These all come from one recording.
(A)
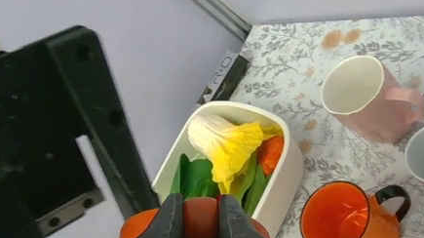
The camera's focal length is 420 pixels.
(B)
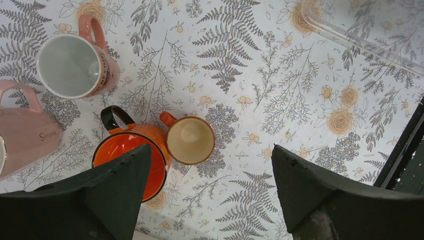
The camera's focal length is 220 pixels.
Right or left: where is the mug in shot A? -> right
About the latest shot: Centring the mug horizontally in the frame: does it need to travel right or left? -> right
